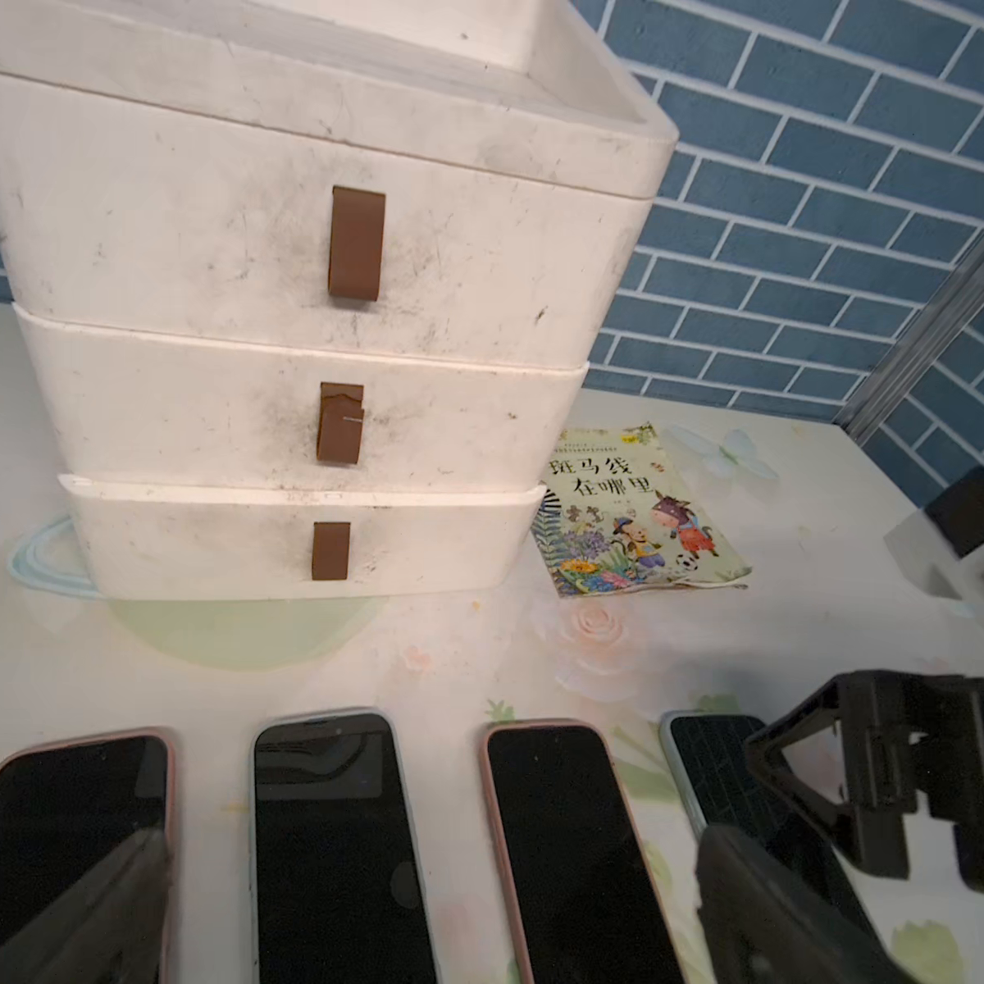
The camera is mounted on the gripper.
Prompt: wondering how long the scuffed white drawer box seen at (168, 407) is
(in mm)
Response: Taking its longest dimension, the scuffed white drawer box seen at (168, 407) measures about 249 millimeters.

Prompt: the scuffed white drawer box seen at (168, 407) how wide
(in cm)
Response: The estimated width of the scuffed white drawer box seen at (168, 407) is 7.2 centimeters.

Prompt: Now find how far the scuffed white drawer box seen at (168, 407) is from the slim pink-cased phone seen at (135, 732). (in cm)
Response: The distance of the slim pink-cased phone seen at (135, 732) from the scuffed white drawer box seen at (168, 407) is about 14.4 centimeters.

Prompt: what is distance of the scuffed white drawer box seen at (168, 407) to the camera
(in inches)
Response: The distance from the camera to the scuffed white drawer box seen at (168, 407) is 10.0 inches.

